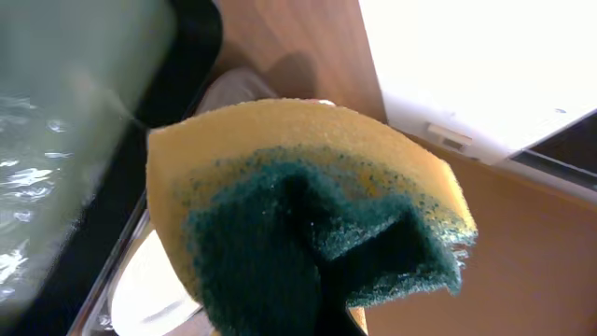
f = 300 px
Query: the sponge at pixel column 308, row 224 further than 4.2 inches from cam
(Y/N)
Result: N.
